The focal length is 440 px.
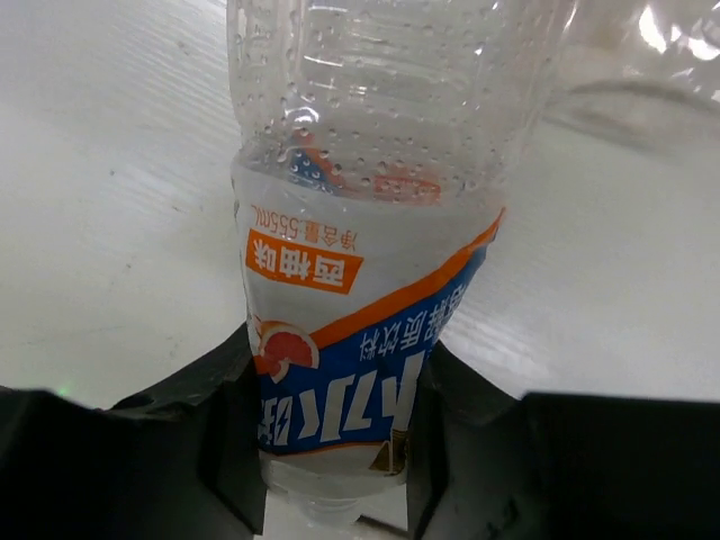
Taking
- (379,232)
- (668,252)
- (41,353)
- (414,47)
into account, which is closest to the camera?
(379,232)

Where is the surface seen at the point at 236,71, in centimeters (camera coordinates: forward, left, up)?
(14.0, 3.9, 6.5)

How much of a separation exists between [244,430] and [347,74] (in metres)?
0.106

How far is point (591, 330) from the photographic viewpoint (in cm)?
17.4

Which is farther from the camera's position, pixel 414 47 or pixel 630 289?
pixel 630 289

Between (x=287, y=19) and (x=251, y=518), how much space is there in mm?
137

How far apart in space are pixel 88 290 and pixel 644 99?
0.210 m

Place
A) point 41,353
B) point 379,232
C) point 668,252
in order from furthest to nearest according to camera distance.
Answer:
point 41,353, point 668,252, point 379,232

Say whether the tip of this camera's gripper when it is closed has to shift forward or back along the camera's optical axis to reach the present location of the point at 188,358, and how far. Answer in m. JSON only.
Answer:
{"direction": "forward", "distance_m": 0.032}

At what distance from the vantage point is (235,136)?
148 millimetres

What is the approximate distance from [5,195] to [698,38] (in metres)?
0.238

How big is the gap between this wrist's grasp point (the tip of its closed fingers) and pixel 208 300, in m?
0.058

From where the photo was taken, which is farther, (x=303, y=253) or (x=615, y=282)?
(x=615, y=282)

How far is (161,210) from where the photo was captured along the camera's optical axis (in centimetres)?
15.9

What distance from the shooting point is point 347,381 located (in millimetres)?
102

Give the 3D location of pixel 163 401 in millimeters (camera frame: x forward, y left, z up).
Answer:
(73, 33, -21)

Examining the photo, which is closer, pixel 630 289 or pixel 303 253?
pixel 303 253

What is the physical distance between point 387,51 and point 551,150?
6.4cm

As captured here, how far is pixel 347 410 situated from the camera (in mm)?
105

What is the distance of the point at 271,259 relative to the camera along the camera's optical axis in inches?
3.68

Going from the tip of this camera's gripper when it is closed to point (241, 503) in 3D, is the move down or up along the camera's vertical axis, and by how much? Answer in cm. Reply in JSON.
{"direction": "down", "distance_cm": 3.0}

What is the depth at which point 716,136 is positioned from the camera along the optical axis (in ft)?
0.480

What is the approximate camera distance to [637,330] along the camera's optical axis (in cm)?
17.4

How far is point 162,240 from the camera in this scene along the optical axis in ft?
0.534

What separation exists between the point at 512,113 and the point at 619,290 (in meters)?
0.080

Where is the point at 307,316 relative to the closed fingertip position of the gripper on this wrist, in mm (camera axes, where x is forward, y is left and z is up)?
(-52, 5, 7)

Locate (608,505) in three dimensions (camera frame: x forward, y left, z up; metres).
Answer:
(0.029, -0.017, -0.016)
